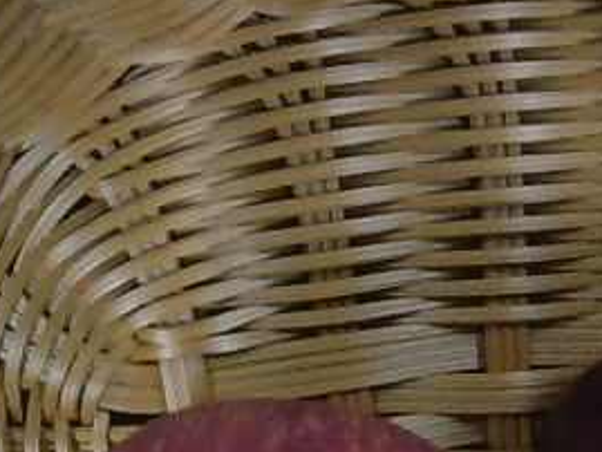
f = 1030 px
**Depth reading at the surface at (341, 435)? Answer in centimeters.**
13.5

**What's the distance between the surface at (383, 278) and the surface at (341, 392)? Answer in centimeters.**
2.5

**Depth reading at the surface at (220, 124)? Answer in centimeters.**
18.9

